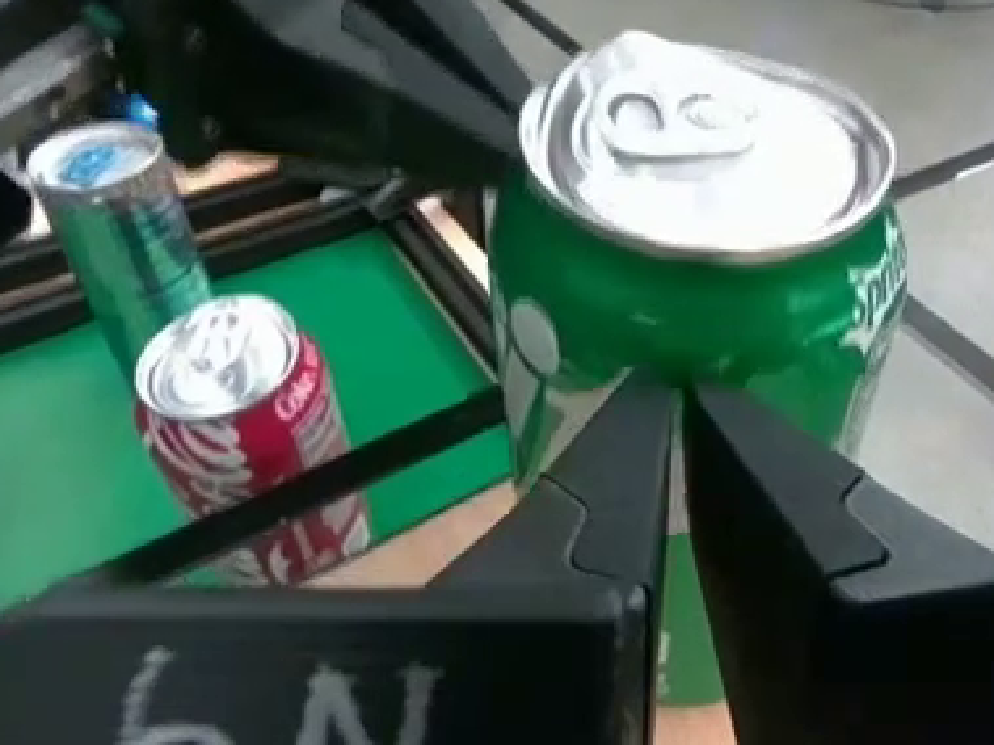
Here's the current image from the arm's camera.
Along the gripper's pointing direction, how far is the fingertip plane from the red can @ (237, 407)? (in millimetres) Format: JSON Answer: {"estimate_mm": 147}
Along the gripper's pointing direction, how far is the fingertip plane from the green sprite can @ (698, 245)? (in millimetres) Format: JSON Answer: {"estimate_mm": 6}
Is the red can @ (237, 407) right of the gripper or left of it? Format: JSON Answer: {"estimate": "left"}
